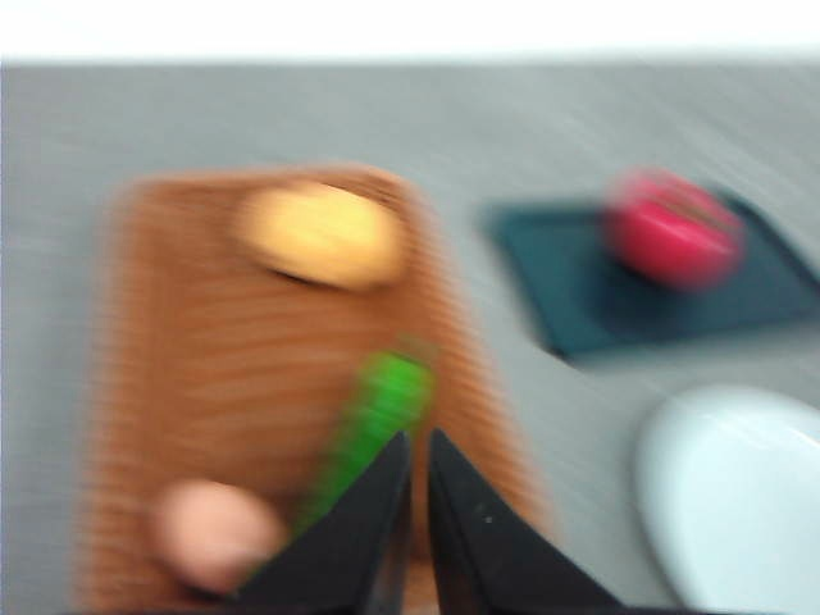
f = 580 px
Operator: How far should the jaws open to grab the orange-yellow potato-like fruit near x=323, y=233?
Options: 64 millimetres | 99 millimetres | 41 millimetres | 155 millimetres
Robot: 64 millimetres
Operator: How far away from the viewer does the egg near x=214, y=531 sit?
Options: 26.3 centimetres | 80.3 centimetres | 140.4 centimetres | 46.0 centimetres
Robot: 26.3 centimetres
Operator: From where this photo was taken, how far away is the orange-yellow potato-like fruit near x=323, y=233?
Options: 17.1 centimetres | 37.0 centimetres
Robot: 37.0 centimetres
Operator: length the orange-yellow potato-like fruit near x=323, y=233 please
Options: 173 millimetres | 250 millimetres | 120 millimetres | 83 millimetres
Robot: 120 millimetres
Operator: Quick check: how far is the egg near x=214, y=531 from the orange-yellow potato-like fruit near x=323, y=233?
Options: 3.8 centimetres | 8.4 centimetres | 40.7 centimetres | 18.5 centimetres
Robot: 18.5 centimetres
